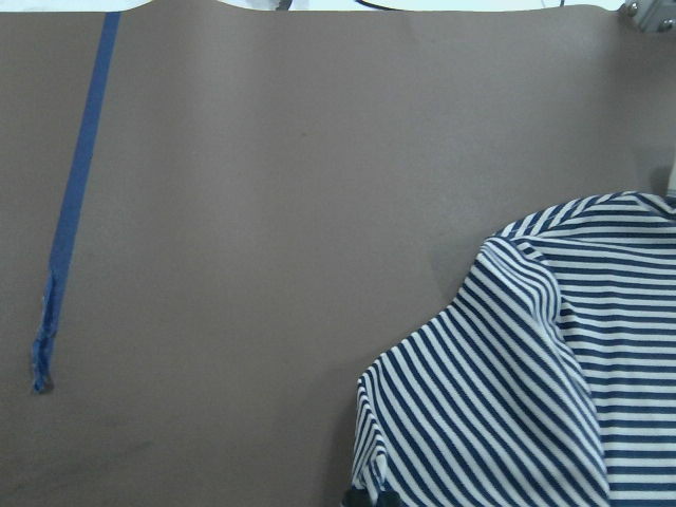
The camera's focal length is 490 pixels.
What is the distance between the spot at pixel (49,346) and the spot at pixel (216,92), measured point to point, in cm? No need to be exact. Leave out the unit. 17
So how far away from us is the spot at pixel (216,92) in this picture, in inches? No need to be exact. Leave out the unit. 12
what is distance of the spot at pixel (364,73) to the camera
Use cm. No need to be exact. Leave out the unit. 32
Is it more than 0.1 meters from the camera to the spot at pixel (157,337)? yes
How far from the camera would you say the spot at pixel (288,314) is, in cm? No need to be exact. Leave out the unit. 23
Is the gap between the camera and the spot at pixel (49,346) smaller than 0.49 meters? yes
